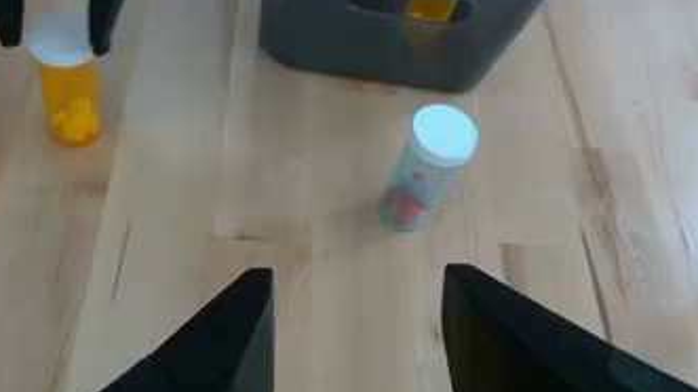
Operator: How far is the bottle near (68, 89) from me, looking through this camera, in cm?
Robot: It's about 26.5 cm away.
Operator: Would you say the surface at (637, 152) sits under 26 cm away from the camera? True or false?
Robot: False
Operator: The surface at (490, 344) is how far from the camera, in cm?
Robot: About 8.9 cm from the camera.
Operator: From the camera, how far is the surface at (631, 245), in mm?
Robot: Somewhere near 338 mm.
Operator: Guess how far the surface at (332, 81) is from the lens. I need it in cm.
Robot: Its depth is about 35.2 cm.
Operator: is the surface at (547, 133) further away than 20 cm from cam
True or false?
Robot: True
